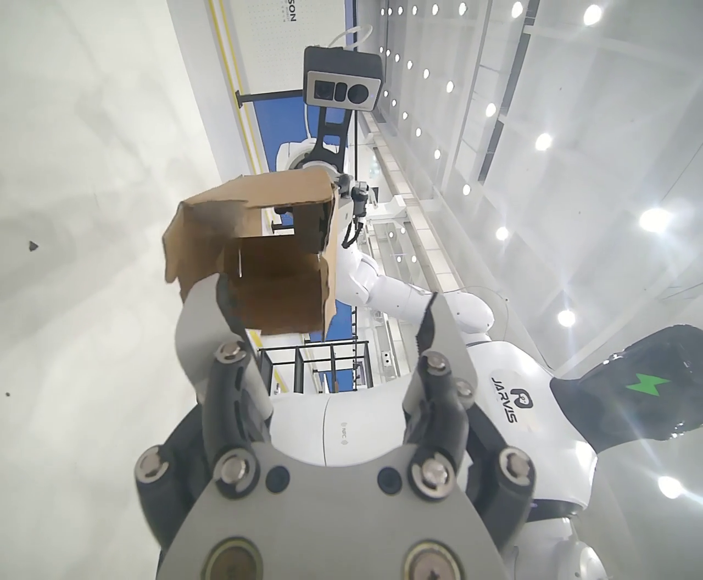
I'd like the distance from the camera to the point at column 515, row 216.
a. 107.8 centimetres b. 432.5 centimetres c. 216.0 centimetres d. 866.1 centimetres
b
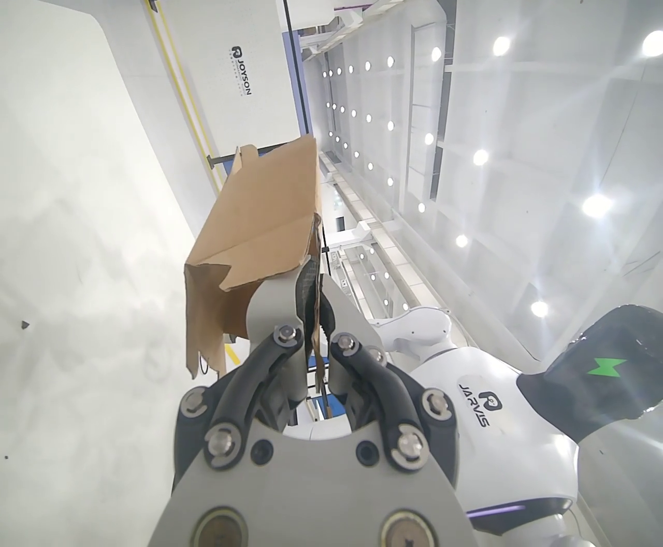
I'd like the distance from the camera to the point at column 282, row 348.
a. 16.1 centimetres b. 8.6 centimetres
b
